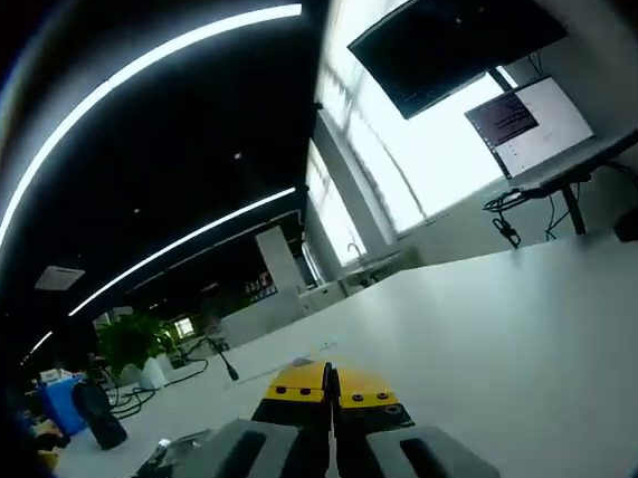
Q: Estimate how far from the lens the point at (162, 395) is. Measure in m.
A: Around 0.482 m.
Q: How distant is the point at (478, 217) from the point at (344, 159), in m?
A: ~1.501 m
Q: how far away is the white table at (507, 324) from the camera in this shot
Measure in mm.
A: Estimated at 188 mm.
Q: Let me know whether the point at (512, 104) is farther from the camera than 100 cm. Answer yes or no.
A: No.
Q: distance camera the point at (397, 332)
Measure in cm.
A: 36.0 cm or so.
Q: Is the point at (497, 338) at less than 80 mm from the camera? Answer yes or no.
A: No.
